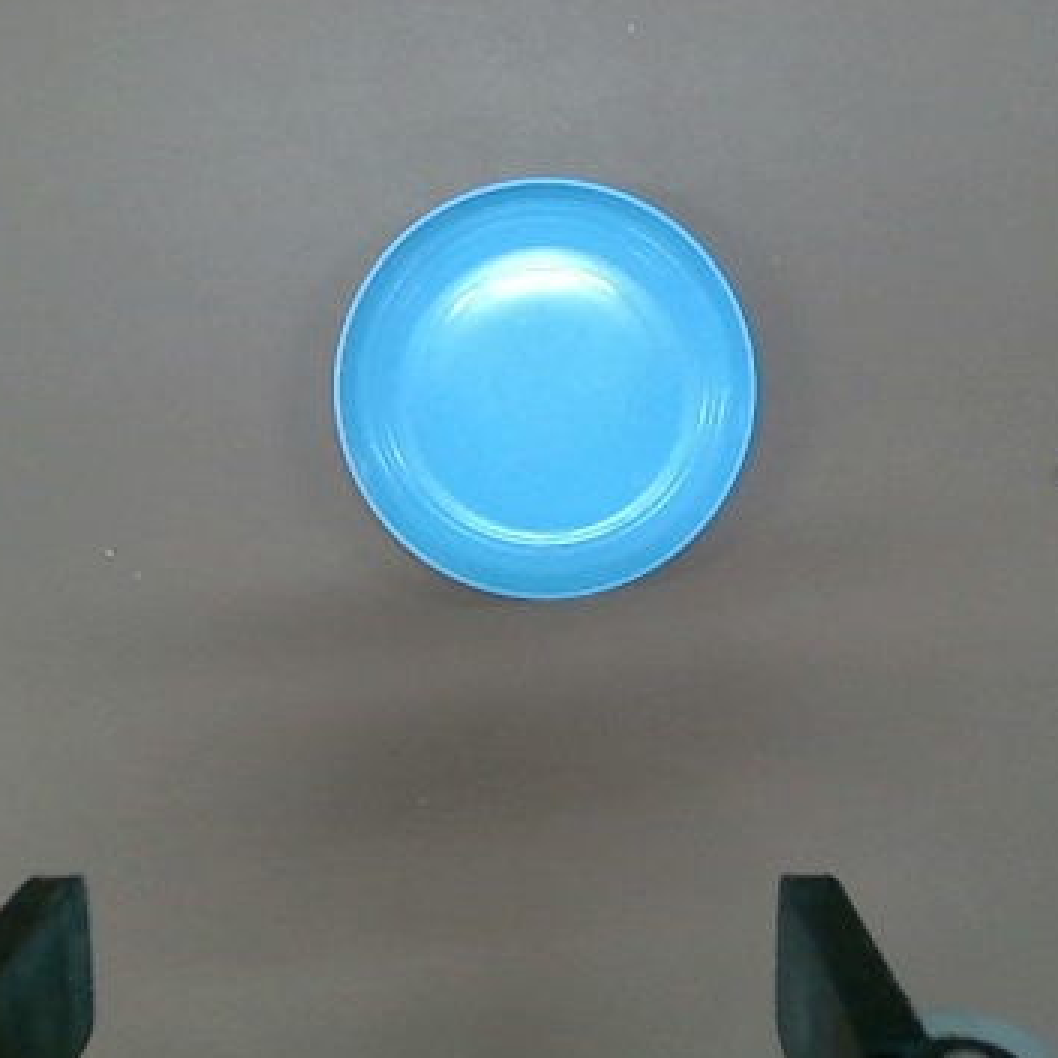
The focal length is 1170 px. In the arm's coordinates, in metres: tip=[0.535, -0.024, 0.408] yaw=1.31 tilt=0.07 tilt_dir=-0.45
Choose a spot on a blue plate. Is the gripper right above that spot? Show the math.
Blue plate: at (545, 359)
Where the gripper would land: (501, 457)
Offset right in the image: about 0.023 m
Offset up in the image: about 0.047 m
Image right, in the arm's axes = (cos(yaw), sin(yaw)) = (cos(1.31), sin(1.31)) = (0.258, 0.966)
Image up, in the arm's axes = (-sin(yaw), cos(yaw)) = (-0.966, 0.258)
Move = offset right * image right + offset up * image up = 0.023 * (0.258, 0.966) + 0.047 * (-0.966, 0.258) = (-0.039, 0.034) m
Goal = tip + move = (0.535, -0.024) + (-0.039, 0.034) = (0.496, 0.010) m
Distance to move = sqrt((-0.039)^2 + 0.034^2) = 0.052 m
Lined up (within 0.02 m)? 0.052 >= 0.02, so no
